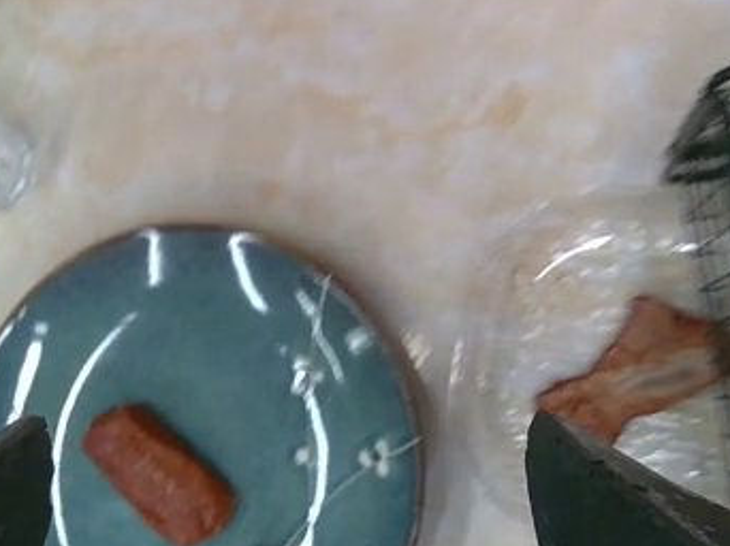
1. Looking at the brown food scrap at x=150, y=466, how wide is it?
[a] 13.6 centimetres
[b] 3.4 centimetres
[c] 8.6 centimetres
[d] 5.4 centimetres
[b] 3.4 centimetres
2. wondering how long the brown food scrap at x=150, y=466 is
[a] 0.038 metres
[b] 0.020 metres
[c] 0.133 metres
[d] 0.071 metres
[d] 0.071 metres
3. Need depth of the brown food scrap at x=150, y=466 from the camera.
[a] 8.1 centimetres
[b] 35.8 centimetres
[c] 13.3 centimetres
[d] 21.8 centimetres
[b] 35.8 centimetres
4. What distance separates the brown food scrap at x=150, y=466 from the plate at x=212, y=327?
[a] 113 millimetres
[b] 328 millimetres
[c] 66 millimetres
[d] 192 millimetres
[c] 66 millimetres
